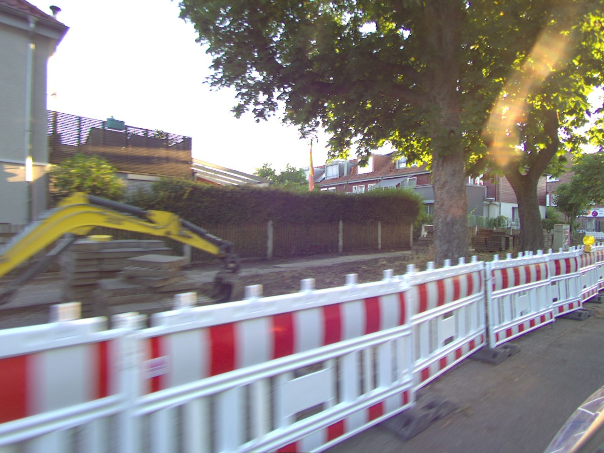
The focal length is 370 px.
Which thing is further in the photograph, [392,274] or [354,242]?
[354,242]

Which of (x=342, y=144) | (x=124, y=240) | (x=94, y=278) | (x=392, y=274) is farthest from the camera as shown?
(x=342, y=144)

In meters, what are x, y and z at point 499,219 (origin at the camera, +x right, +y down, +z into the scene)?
(12.53, -0.45, 24.19)

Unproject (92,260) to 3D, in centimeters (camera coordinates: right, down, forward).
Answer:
(-266, 42, 468)

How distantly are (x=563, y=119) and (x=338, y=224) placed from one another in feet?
24.8

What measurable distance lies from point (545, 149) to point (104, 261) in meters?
13.1

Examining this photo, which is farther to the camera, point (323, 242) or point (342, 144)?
point (342, 144)

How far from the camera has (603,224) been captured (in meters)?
42.6

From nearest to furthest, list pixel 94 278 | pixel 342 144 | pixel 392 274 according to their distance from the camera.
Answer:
pixel 94 278 → pixel 392 274 → pixel 342 144

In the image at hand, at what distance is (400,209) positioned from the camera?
15939mm

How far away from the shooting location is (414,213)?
54.4 feet

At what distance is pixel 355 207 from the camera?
14.0 metres

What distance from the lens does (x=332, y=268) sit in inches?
348

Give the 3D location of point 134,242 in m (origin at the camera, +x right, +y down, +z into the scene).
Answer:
(-2.37, 0.21, 5.25)

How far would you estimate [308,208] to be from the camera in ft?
40.8

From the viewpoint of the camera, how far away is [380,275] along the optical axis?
806 centimetres

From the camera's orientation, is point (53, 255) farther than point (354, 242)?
No

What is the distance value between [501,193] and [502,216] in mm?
5446

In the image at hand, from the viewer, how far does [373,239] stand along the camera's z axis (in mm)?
14926

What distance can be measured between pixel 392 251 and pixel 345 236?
1831 mm

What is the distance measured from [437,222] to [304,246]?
468 centimetres

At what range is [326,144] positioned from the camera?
51.1 ft

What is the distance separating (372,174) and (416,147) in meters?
23.7
